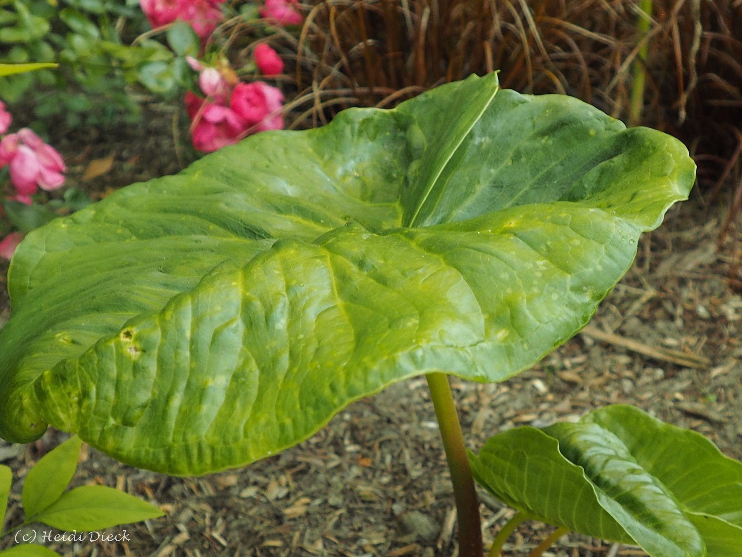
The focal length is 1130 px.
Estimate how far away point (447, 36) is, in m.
0.83
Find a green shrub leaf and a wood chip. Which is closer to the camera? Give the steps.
Green shrub leaf: pixel (96, 509), depth: about 53.6 cm
Wood chip: pixel (649, 349), depth: about 73.4 cm
Compare the depths: 53.6 < 73.4
Closer: green shrub leaf
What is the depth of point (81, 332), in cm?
46.5
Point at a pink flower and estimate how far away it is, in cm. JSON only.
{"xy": [212, 124], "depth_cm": 75.8}
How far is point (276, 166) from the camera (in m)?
0.56
